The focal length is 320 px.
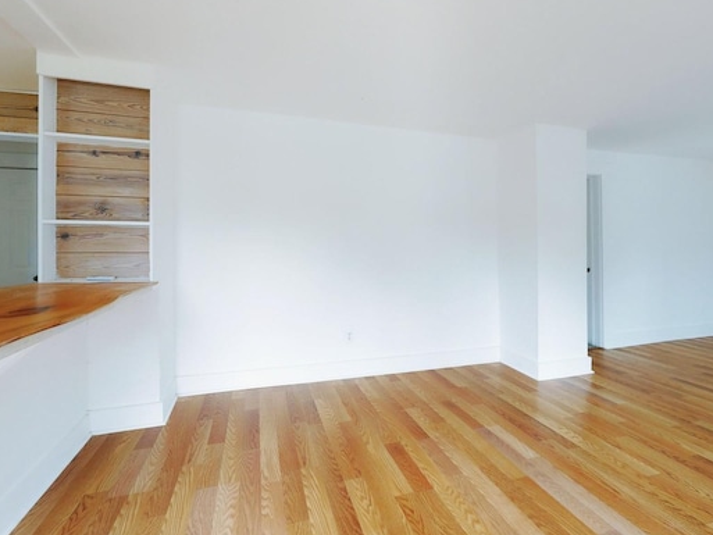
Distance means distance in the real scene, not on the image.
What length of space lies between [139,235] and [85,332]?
2.32ft

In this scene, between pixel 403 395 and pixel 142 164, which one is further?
pixel 403 395

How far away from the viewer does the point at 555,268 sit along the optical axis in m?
3.08

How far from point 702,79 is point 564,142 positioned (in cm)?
92

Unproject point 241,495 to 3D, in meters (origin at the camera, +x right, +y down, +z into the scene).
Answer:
(-0.57, 1.10, 1.60)

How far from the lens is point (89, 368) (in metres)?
2.02

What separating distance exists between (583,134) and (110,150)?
3.97 metres

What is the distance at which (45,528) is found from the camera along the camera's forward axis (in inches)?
54.1

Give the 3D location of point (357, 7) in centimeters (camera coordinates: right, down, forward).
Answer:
(0, -122, 141)

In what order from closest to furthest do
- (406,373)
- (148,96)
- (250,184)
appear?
(148,96) → (250,184) → (406,373)

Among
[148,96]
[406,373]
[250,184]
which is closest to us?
[148,96]

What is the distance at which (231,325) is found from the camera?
268 cm

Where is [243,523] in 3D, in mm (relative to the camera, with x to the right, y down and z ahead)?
(-502, 1106, 1446)

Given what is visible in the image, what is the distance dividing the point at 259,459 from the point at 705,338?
5640 millimetres

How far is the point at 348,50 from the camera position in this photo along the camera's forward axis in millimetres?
1752

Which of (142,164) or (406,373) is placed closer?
(142,164)

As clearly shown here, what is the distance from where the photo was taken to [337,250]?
2932 millimetres

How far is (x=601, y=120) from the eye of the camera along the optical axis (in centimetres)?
286

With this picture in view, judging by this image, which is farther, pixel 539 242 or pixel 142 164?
pixel 539 242

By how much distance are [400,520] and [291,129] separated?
2.74 metres

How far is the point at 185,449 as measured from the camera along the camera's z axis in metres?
1.93

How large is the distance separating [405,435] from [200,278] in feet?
6.34

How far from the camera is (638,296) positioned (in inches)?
162
